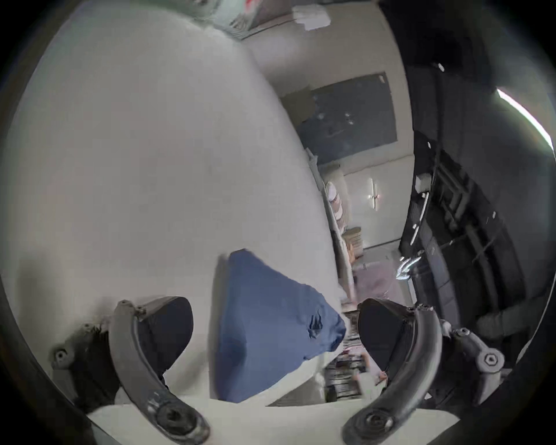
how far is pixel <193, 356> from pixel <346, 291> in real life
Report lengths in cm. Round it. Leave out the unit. 299
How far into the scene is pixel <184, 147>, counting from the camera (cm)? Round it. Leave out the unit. 14
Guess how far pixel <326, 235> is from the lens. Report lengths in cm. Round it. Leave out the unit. 96
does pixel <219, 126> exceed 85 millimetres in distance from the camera yes
